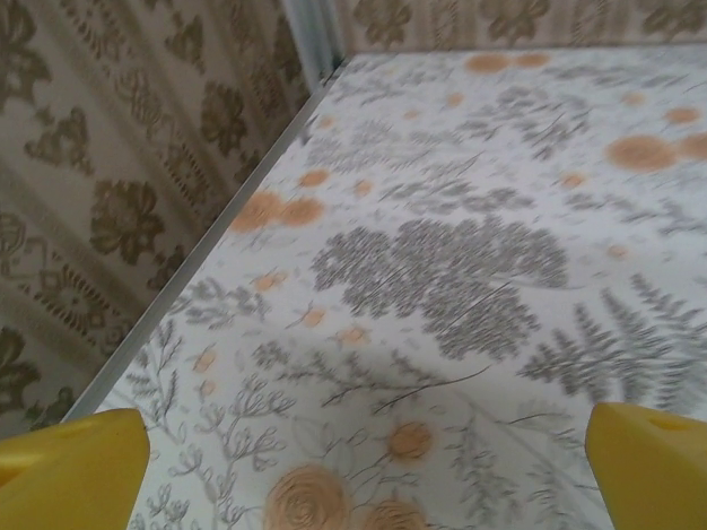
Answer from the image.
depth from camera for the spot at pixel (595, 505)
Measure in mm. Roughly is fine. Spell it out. one hundred seventy-five millimetres
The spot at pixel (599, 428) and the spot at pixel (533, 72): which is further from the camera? the spot at pixel (533, 72)
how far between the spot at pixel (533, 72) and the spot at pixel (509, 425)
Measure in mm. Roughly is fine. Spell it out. three hundred twenty-six millimetres
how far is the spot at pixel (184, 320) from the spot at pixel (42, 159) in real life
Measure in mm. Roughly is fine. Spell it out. one hundred thirty-seven millimetres
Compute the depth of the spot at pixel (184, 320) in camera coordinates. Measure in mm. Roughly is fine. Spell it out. two hundred eighty-seven millimetres
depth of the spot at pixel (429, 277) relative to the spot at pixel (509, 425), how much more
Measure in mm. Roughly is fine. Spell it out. sixty-six millimetres
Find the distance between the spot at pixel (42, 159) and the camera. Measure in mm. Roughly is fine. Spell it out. two hundred eighty-one millimetres
